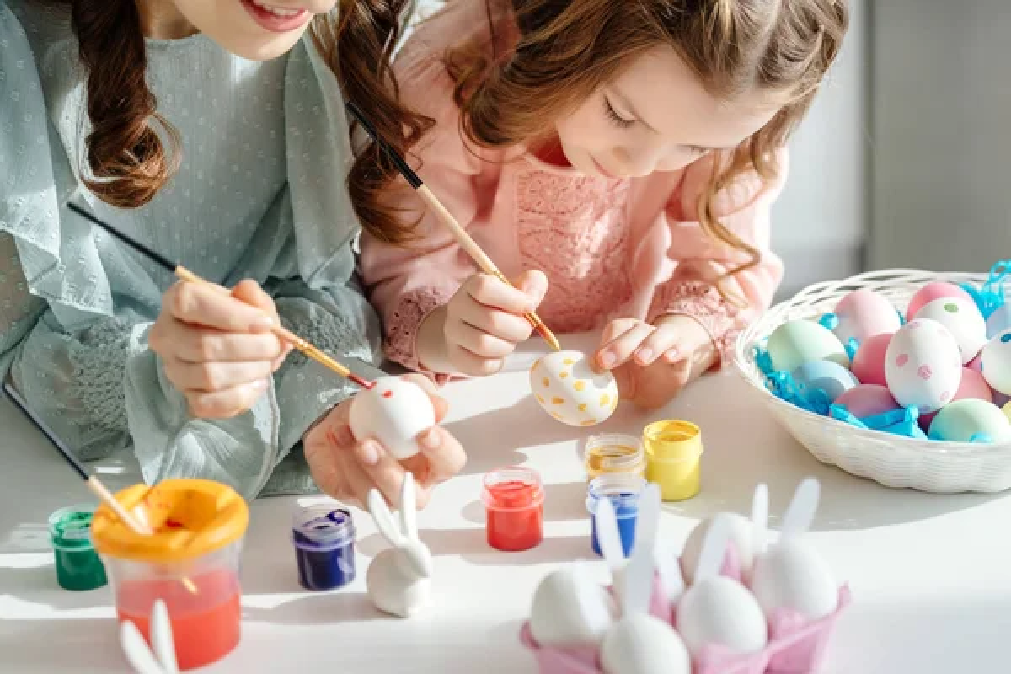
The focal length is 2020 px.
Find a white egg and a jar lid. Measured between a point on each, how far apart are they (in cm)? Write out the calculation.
White egg: pixel (722, 617), depth: about 96.6 cm
Jar lid: pixel (172, 521), depth: about 103.7 cm
Gap across the image: about 27.7 cm
Depth gap = 103.7 - 96.6 = 7.1 cm
Straight-line distance = sqrt(gap across the image^2 + depth gap^2) = sqrt(27.7^2 + 7.1^2) = 28.6 cm
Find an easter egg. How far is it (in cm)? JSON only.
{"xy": [924, 366], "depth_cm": 119.5}
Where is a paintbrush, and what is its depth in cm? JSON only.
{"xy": [192, 277], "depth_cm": 103.2}
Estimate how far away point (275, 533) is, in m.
1.16
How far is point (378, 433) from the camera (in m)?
1.10
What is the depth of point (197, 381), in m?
1.04
